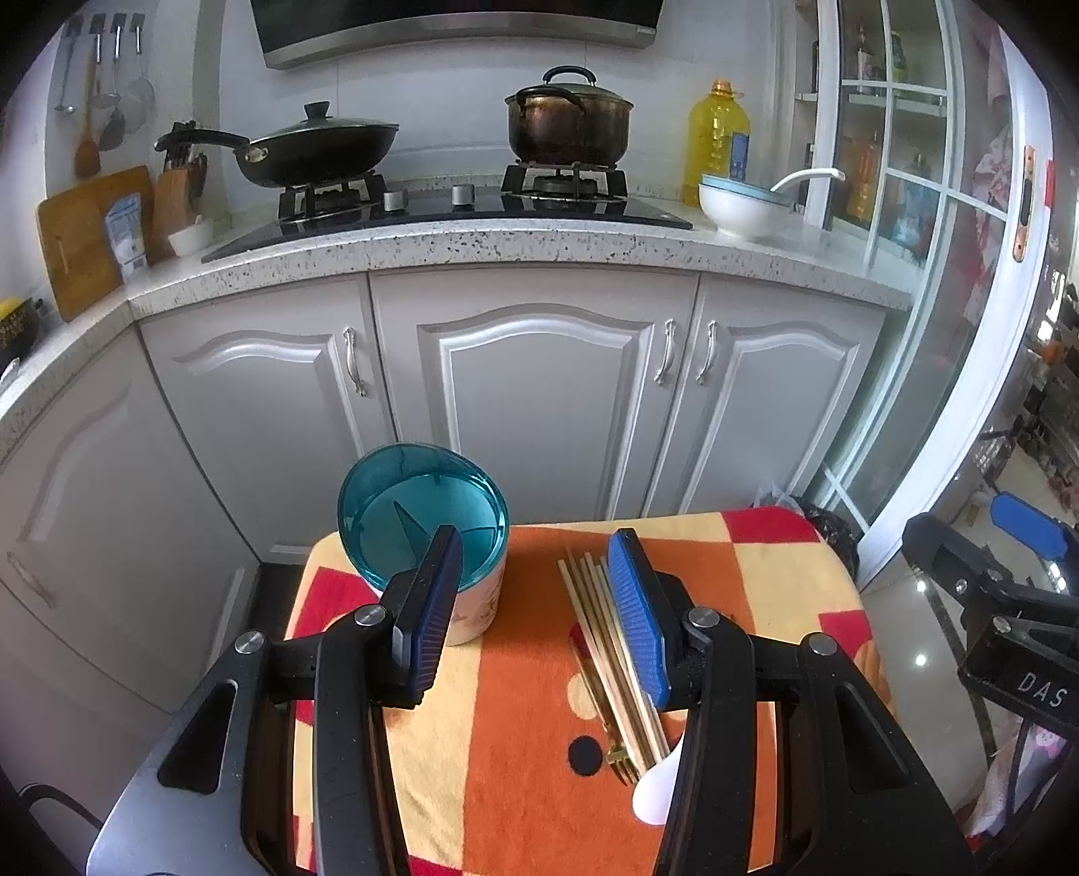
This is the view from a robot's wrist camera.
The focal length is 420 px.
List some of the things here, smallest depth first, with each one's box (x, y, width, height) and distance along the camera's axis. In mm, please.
1. gold fork: [570, 633, 69, 153], 246 mm
2. wooden chopstick: [598, 557, 72, 203], 257 mm
3. wooden chopstick: [558, 555, 89, 219], 354 mm
4. white bowl: [699, 178, 92, 63], 464 mm
5. black frying pan: [154, 101, 245, 87], 477 mm
6. copper cooking pot: [506, 65, 127, 102], 518 mm
7. black gas stove: [203, 164, 490, 97], 622 mm
8. yellow oil bottle: [681, 79, 69, 127], 684 mm

